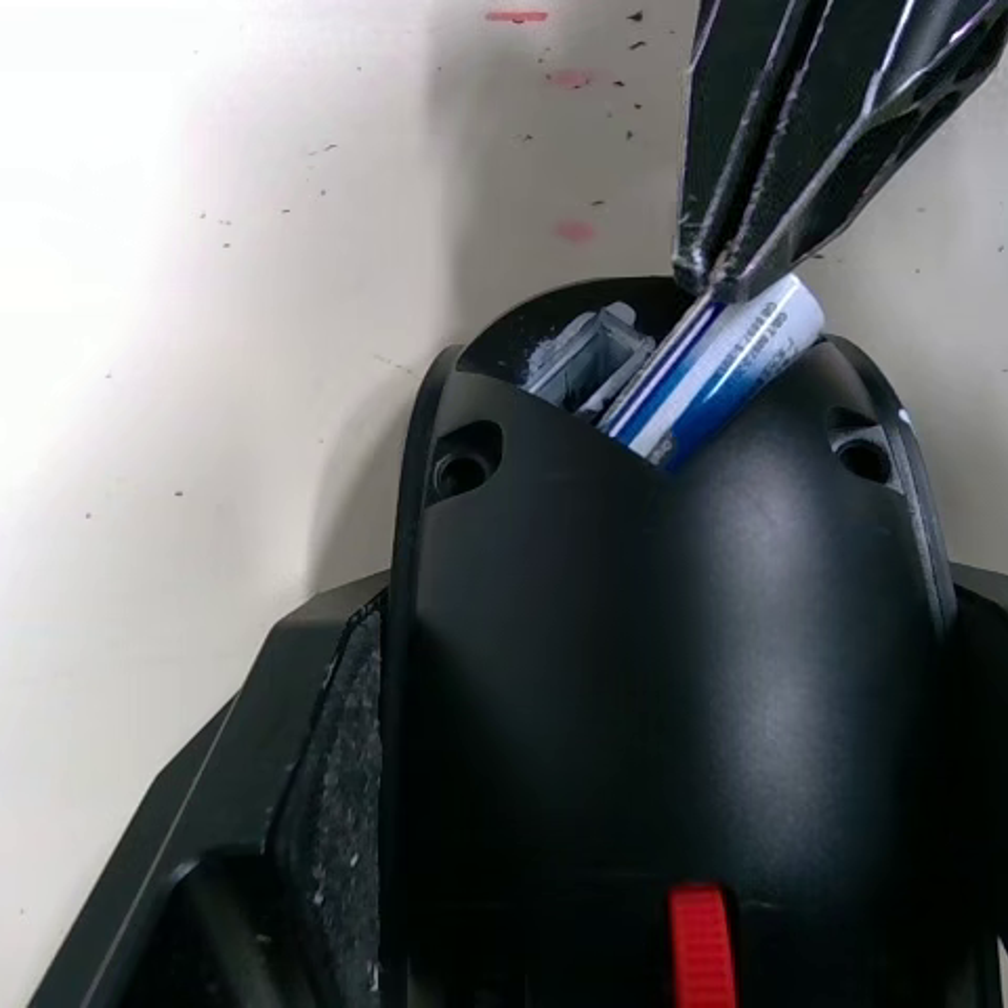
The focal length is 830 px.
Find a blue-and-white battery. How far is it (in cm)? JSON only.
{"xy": [717, 358], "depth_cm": 8.4}
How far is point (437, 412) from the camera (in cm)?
9.2
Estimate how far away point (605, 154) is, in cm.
13.6
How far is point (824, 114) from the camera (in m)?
0.077
